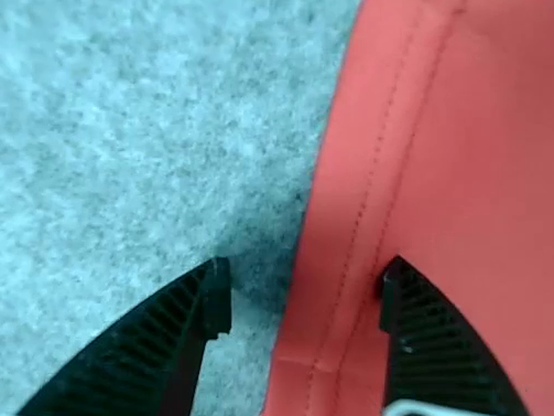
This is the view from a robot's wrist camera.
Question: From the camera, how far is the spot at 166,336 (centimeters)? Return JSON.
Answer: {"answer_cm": 9.7}

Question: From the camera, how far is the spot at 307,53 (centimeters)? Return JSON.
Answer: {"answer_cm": 10.0}

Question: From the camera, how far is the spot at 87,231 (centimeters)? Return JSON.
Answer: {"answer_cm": 11.2}

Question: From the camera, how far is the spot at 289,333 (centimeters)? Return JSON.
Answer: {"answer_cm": 12.3}

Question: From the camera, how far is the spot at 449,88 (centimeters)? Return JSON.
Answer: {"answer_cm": 10.3}

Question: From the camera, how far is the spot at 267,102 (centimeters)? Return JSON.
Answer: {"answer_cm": 10.3}

